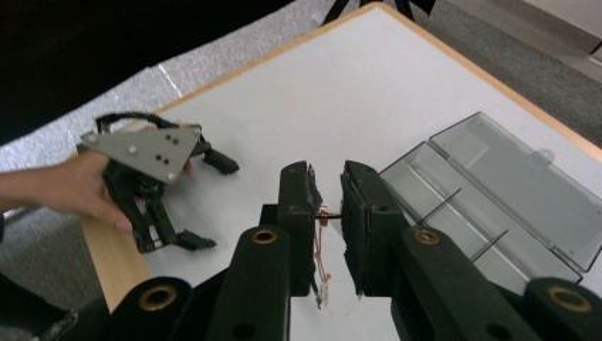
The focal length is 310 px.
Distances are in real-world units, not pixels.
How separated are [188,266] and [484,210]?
33.4cm

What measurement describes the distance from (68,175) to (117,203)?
5.4 cm

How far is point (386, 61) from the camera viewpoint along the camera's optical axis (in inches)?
18.58

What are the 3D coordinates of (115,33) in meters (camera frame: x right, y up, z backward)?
(-0.631, 0.467, -1.046)

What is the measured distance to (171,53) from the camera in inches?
48.65

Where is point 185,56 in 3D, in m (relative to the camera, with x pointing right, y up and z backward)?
(-0.560, 0.555, -1.496)

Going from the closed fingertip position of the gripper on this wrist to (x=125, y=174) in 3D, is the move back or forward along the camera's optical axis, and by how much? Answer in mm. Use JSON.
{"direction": "forward", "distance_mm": 163}

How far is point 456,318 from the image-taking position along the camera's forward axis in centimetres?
4.8

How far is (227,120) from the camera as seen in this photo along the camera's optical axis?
42.9 centimetres

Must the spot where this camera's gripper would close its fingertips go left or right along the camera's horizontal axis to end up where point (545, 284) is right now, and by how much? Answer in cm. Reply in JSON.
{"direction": "right", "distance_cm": 3.8}

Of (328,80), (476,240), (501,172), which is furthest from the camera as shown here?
(328,80)

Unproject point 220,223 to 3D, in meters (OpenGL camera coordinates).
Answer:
(-0.091, -0.062, -0.354)

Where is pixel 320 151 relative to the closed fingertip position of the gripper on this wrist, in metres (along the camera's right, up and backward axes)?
(0.016, 0.031, -0.284)

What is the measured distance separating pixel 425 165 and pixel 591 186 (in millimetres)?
190

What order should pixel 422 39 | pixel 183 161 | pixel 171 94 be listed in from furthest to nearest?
pixel 171 94
pixel 422 39
pixel 183 161

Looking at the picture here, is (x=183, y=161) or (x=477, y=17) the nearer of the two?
(x=183, y=161)

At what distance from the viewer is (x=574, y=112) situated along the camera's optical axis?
4.033ft

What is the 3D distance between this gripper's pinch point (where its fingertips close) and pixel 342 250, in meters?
0.237

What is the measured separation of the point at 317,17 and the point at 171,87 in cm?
82.2

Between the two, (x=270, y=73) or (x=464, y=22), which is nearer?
(x=270, y=73)

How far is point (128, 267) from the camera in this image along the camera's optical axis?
1.130 ft

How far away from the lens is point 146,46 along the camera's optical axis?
114.9cm

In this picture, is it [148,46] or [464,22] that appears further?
[464,22]

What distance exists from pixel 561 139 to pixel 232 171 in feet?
1.370

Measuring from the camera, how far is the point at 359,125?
0.414m

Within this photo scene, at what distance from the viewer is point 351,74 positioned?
18.17 inches

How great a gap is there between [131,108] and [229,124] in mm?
1145
